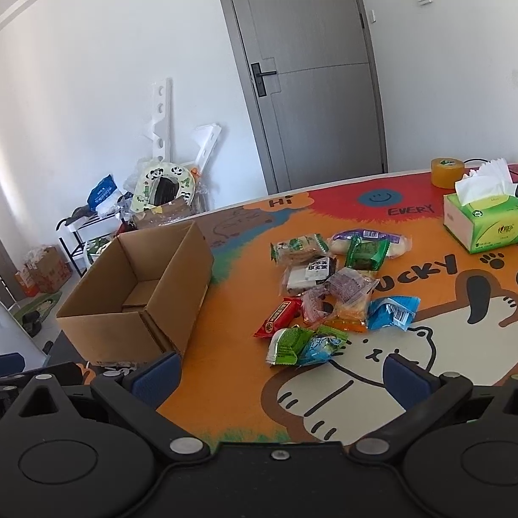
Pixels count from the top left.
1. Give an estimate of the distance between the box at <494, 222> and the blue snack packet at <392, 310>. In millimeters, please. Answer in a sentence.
The box at <494, 222> and the blue snack packet at <392, 310> are 227 millimetres apart.
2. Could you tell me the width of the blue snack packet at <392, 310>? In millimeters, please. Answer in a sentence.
The width of the blue snack packet at <392, 310> is 32 millimetres.
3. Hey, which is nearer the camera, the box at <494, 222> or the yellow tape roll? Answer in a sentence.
Weighing the box at <494, 222> against the yellow tape roll for camera distance, the nearer is the box.
